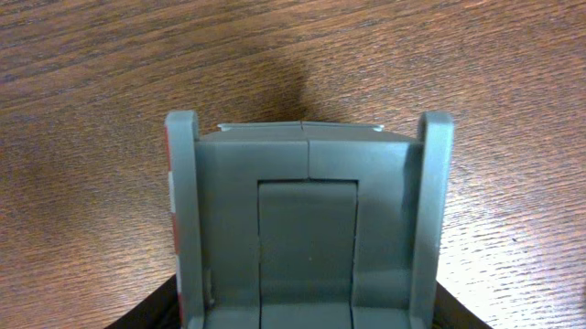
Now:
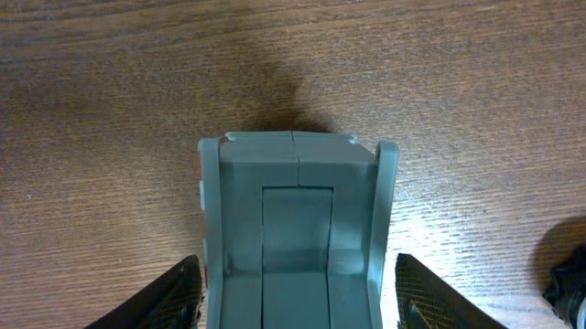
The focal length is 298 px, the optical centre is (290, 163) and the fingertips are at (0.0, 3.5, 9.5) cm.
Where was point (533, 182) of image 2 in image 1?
[571, 199]
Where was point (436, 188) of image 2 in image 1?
[449, 219]
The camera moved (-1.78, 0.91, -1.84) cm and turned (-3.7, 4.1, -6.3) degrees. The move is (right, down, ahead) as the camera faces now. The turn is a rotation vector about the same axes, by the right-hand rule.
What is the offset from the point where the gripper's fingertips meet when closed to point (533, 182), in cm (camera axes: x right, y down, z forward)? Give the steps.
In image 1: (571, 199)
Lens distortion: small
Without the rotation = (571, 199) rotated by (3.7, -4.1, 6.3) degrees = (527, 205)
Disparity in y = 205 − 182 = 23 px
Pixels from centre = 205 − 163 = 42 px
Depth = (focal length × move down − pixels from centre × move ahead) / disparity = (298 × 0.91 − 42 × (-1.84)) / 23 = (271.18 − (-77.28)) / 23 = 348.46 / 23 = 15.2 cm
Right of the camera ≈ 12.6 cm
Down from the camera ≈ 1.0 cm
From the fingertips = (right, down, depth) − fingertips = (12.6, 1.0, 15.2) − (0.0, 3.5, 9.5) = (12.6, -2.5, 5.7) cm
Would the fingertips close on that exact spot? no
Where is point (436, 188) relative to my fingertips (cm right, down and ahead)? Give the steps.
In image 1: (449, 219)
Lens distortion: small
Without the rotation = (449, 219) rotated by (3.7, -4.1, 6.3) degrees = (415, 213)
Disparity in y = 213 − 188 = 25 px
Pixels from centre = 213 − 163 = 50 px
Depth = (focal length × move down − pixels from centre × move ahead) / disparity = (298 × 0.91 − 50 × (-1.84)) / 25 = (271.18 − (-92)) / 25 = 363.18 / 25 = 14.5 cm
Right of the camera = (x − centre x) × depth / focal length = (436 − 290) × 14.5 / 298 = 7.1 cm
Down from the camera = (y − centre y) × depth / focal length = (188 − 163) × 14.5 / 298 = 1.2 cm
From the fingertips = (right, down, depth) − fingertips = (7.1, 1.2, 14.5) − (0.0, 3.5, 9.5) = (7.1, -2.3, 5.0) cm
Would the fingertips close on that exact spot? no
